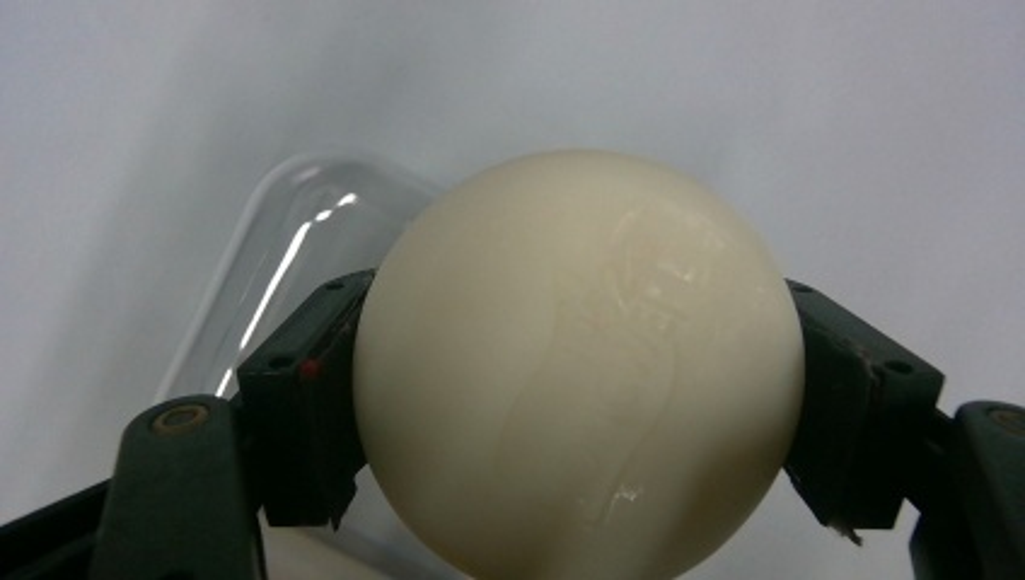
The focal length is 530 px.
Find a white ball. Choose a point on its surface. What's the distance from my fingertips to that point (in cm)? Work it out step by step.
Where the fingertips would meet: at (557, 325), depth: about 11.4 cm
White ball: at (581, 351), depth: about 6.9 cm
Ahead = object depth - fingertip depth = 6.9 - 11.4 = -4.5 cm
Right of the fingertips: about -0.1 cm
Down from the fingertips: about 0.1 cm
Distance = sqrt(ahead^2 + right^2 + down^2) = sqrt((-4.5)^2 + (-0.1)^2 + 0.1^2) = 4.5 cm
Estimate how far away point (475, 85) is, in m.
0.137
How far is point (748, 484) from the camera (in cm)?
7.4
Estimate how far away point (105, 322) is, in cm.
14.4
